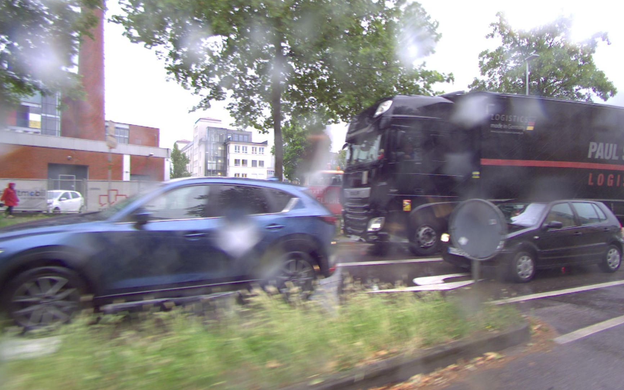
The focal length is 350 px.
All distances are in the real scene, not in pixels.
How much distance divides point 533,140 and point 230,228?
336 inches

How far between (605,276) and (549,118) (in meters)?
5.11

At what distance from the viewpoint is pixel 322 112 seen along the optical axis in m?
17.3

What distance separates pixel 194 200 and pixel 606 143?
463 inches

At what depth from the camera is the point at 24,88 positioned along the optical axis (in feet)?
53.6

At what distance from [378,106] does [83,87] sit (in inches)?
546

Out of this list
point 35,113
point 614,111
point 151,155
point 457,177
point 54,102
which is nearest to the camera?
point 457,177

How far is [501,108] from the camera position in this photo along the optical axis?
912cm

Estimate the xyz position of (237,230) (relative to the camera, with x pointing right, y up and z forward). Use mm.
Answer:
(-918, -417, 4385)

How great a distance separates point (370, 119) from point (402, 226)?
8.49 ft

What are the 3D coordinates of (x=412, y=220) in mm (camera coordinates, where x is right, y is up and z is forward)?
(2365, -580, 8341)

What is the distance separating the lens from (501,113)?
9.21 metres

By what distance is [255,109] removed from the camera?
53.6ft

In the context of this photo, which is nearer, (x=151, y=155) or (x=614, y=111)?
(x=614, y=111)

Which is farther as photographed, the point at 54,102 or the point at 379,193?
the point at 54,102

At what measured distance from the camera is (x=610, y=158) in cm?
1037

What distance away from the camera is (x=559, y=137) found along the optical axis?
9704 mm

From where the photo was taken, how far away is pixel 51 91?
1608 centimetres

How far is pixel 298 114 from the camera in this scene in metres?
17.1

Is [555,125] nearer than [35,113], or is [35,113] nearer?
[555,125]

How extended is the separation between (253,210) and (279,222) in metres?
0.36

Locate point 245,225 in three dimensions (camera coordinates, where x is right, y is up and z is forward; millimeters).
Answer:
(-835, -371, 4448)

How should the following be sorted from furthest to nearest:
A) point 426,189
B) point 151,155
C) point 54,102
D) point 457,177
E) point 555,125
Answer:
point 151,155 > point 54,102 > point 555,125 > point 457,177 > point 426,189
